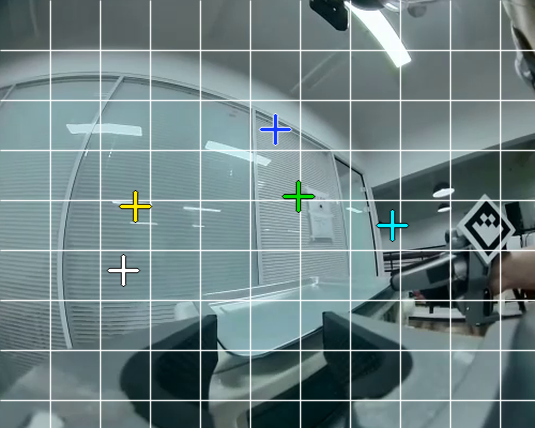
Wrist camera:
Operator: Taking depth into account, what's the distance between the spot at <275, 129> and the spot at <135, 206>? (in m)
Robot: About 1.27 m
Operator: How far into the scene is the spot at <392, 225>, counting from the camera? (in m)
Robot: About 3.45 m
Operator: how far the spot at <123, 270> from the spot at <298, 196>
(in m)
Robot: About 1.27 m
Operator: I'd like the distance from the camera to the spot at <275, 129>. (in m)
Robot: About 1.42 m
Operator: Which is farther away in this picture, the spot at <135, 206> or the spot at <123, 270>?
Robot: The spot at <135, 206>
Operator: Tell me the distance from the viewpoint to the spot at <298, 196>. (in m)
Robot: About 1.33 m
